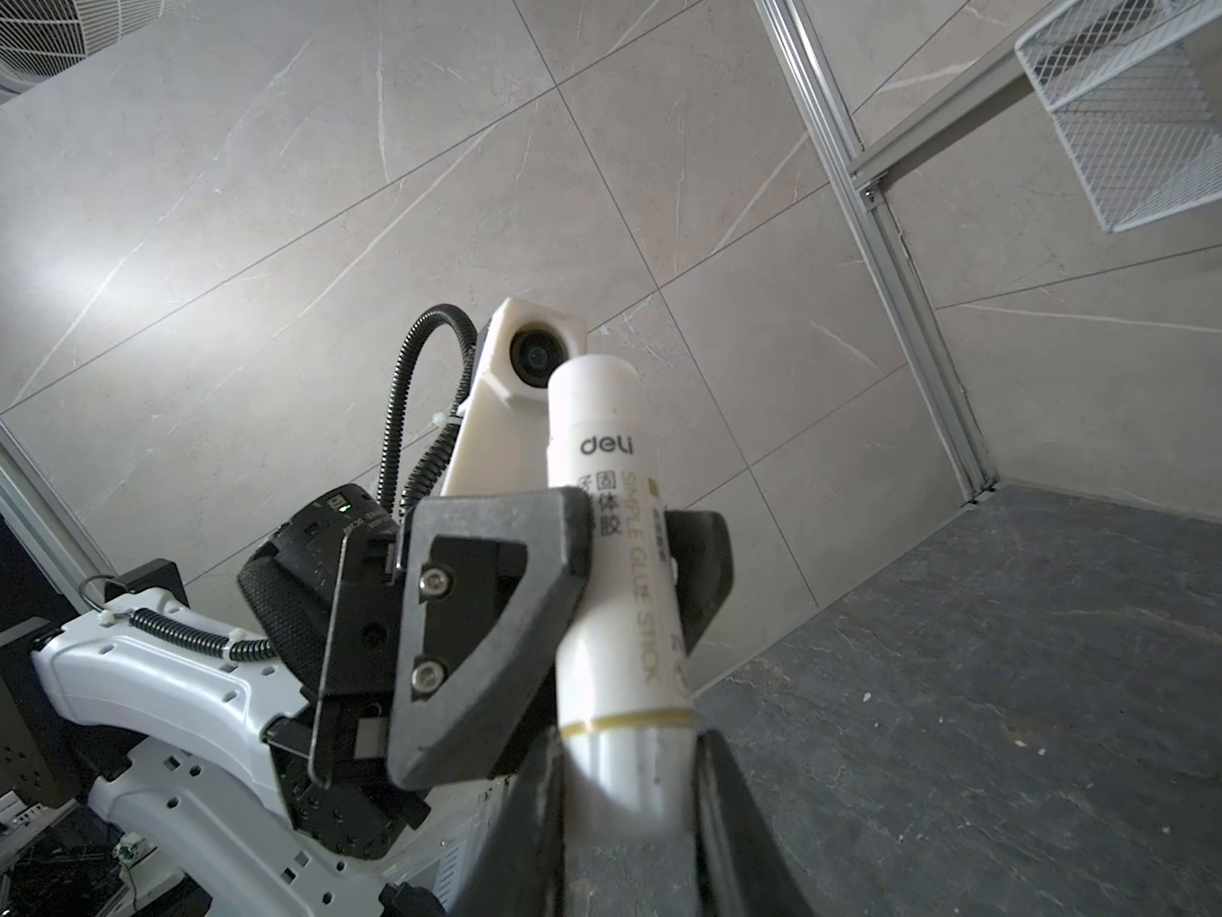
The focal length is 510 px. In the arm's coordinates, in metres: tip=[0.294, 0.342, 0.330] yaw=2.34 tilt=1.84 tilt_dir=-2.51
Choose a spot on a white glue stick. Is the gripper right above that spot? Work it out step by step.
White glue stick: pixel (628, 717)
Where the gripper would land: (627, 752)
Offset right in the image ≈ 0.007 m
Offset up in the image ≈ -0.011 m (measured parallel to the ground, though from here the point appears above the landing spot)
Image right, in the arm's axes = (cos(yaw), sin(yaw)) = (cos(2.34), sin(2.34)) = (-0.696, 0.718)
Image up, in the arm's axes = (-sin(yaw), cos(yaw)) = (-0.718, -0.696)
Move = offset right × image right + offset up × image up = 0.007 × (-0.696, 0.718) + (-0.011) × (-0.718, -0.696) = (0.003, 0.013) m
Goal = tip + move = (0.294, 0.342) + (0.003, 0.013) = (0.297, 0.355) m
Distance to move = √(0.003² + 0.013²) = 0.013 m
Lined up (within 0.02 m)? 0.013 < 0.02, so yes
